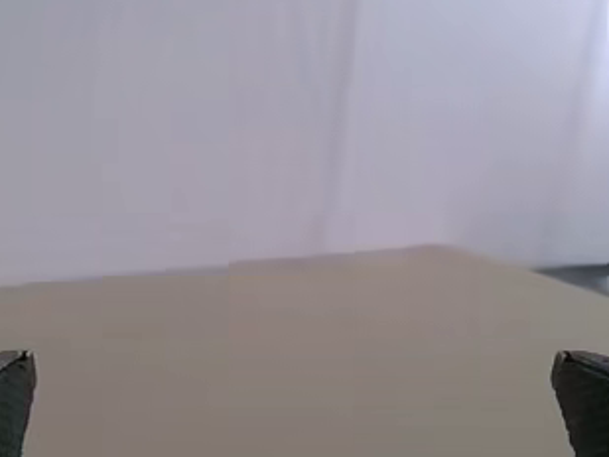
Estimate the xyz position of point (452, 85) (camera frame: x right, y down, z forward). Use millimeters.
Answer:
(140, -136, 783)

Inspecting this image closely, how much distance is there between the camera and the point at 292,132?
2.324 ft

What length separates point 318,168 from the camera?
72.9cm

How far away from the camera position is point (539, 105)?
2.754 ft

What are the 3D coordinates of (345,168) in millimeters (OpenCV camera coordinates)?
(37, -55, 744)

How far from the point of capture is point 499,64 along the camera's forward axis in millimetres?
805

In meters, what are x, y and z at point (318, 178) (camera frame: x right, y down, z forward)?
(0.012, -0.045, 0.731)

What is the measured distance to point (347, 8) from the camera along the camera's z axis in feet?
2.333

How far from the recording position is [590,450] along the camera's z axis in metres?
0.098

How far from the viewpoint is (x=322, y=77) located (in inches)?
28.07

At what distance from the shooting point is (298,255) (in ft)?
2.412

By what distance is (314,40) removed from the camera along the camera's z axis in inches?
27.57

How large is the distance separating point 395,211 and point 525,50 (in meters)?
0.210
